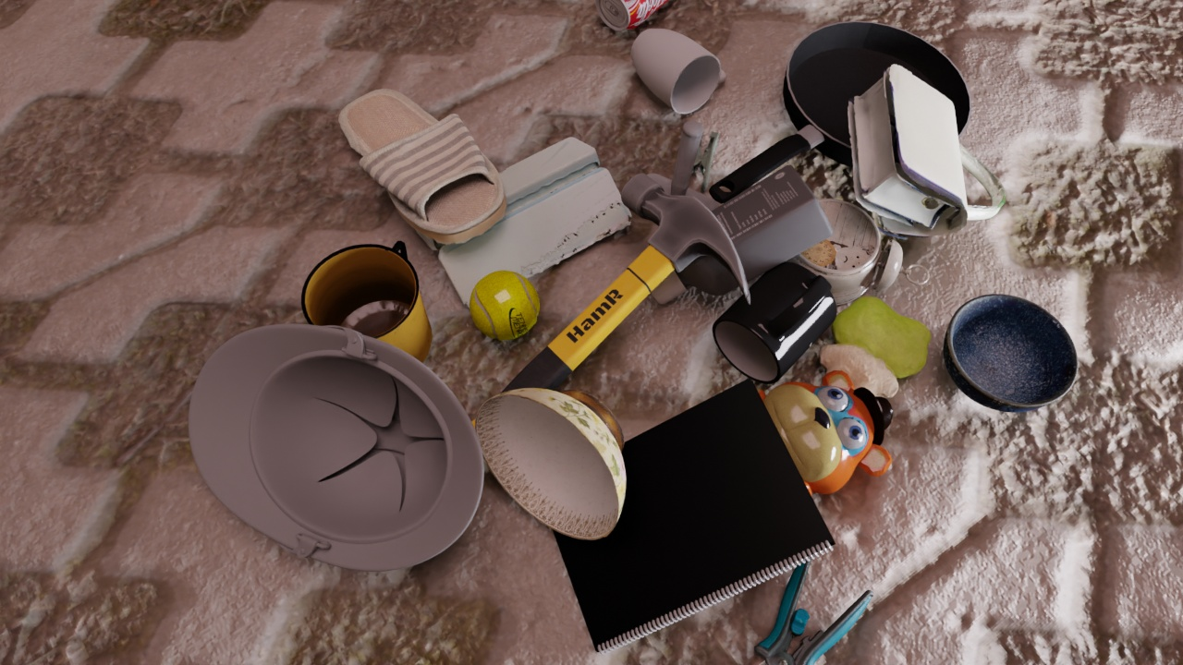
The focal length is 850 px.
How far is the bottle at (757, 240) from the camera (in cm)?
81.0
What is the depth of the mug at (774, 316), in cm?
77.1
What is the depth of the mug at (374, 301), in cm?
77.8
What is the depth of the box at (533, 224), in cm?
86.4
